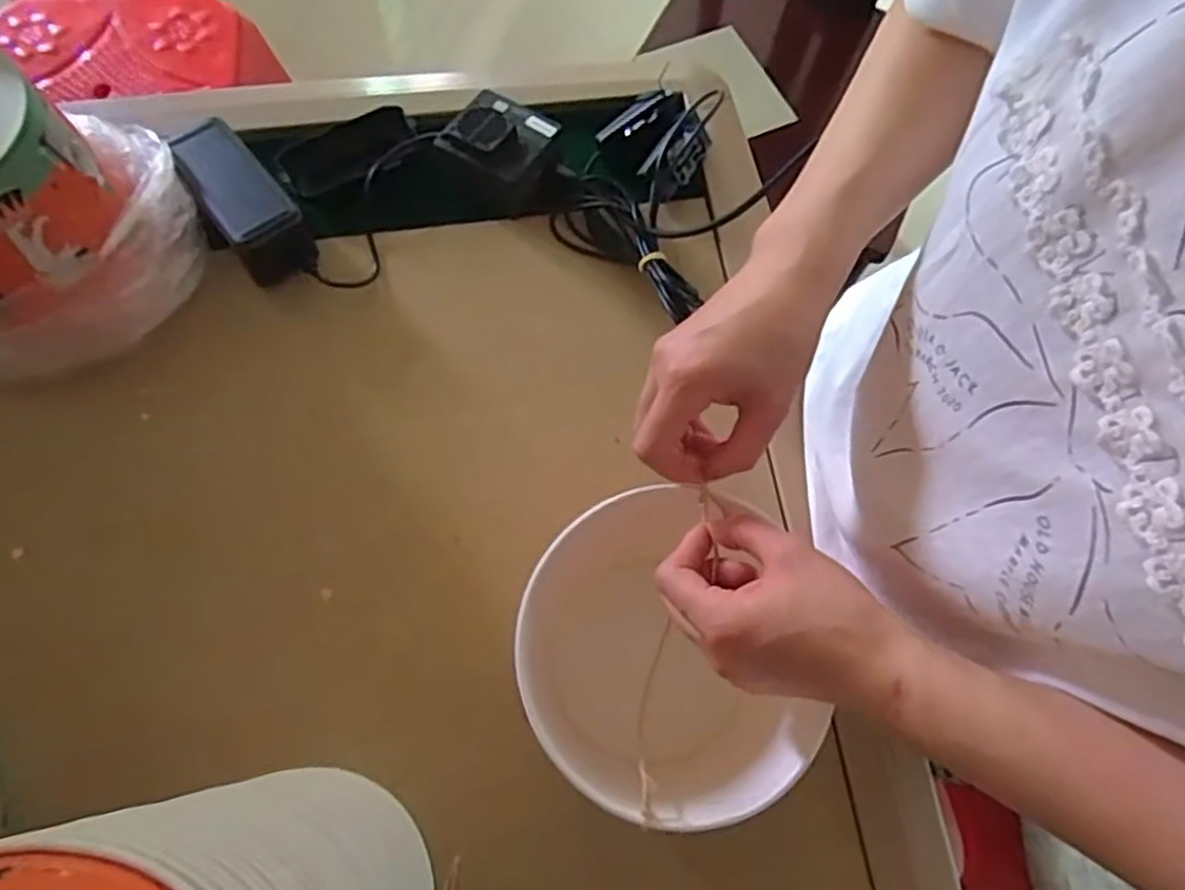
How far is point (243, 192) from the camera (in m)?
0.544
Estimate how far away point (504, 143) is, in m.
0.574
